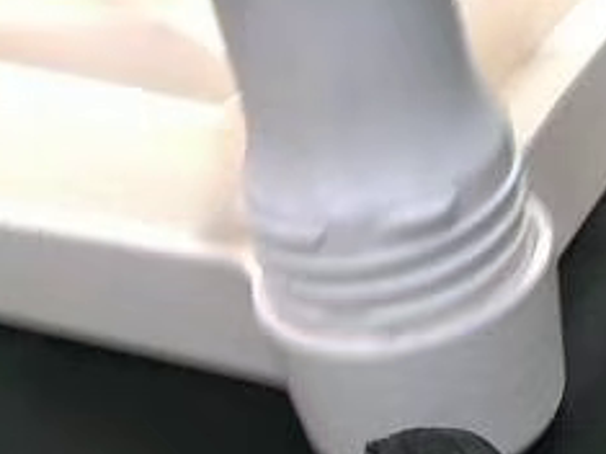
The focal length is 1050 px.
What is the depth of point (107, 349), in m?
0.220
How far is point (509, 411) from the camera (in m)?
0.158
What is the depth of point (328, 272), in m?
0.142
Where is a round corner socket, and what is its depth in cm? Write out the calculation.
Location: (480, 375)
Opposite edges: (291, 394), (559, 318)
Span in pixels = √((559 − 291)² + (394 − 318)²) = 279 px
Physical span ≈ 4.2 cm
Depth = focal length × physical span ÷ span in pixels = 1050 × 4.2 ÷ 279 = 15.8 cm
